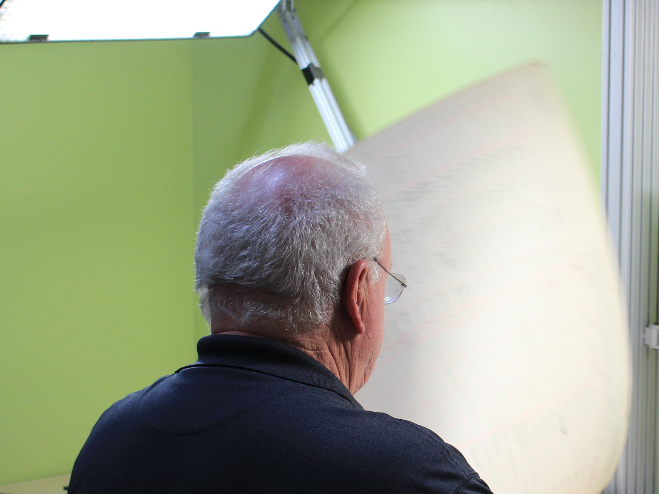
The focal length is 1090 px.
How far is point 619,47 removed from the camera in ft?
5.43

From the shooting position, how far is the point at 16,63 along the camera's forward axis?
7.51 feet

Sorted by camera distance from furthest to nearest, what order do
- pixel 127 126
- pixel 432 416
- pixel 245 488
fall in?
pixel 127 126, pixel 432 416, pixel 245 488

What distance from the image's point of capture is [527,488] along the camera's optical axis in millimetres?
1303

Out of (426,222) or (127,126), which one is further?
(127,126)

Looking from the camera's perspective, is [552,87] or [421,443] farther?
[552,87]

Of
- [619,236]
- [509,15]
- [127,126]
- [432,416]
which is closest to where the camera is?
[432,416]

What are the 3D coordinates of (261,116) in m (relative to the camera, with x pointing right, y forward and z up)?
(-0.15, 2.54, 0.29)

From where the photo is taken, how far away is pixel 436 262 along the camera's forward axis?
1.24 metres

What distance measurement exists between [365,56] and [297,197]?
136 centimetres

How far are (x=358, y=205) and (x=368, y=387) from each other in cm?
28

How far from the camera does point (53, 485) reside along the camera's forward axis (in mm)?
2125

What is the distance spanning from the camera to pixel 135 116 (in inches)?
98.8

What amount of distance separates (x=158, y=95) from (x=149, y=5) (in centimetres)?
68

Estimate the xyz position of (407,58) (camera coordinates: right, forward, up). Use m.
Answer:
(0.16, 2.24, 0.38)

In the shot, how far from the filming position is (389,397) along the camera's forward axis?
123cm

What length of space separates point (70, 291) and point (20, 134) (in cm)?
35

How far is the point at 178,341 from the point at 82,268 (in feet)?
1.06

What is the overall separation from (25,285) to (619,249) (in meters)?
1.25

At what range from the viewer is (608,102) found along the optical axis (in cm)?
167

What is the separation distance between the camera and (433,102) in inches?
50.2

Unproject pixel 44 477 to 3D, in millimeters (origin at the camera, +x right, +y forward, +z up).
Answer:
(-600, 2370, -489)

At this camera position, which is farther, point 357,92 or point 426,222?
point 357,92
